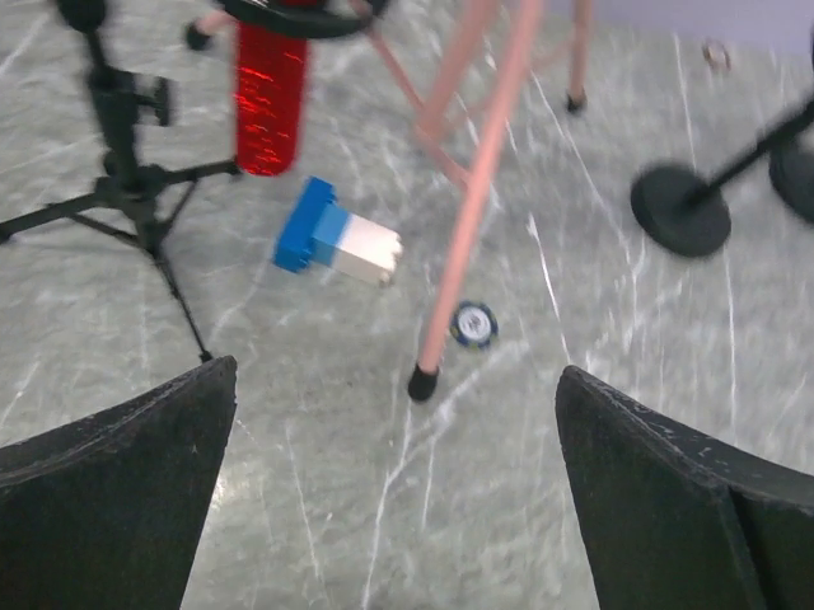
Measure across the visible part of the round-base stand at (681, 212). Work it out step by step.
Physical size ≈ 10.5 cm
Edges: (639, 176), (721, 247)
Size in the image = √((721 − 639)² + (247 − 176)²) = 108 px
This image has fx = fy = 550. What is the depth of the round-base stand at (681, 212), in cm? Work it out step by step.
Distance = focal length × physical size / size in the image = 550 × 10.5 / 108 = 53.5 cm
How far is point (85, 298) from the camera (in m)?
0.356
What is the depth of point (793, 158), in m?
0.621
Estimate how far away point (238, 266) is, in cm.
39.5
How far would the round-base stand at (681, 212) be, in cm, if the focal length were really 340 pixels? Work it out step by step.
Distance = focal length × physical size / size in the image = 340 × 10.5 / 108 = 33.1 cm
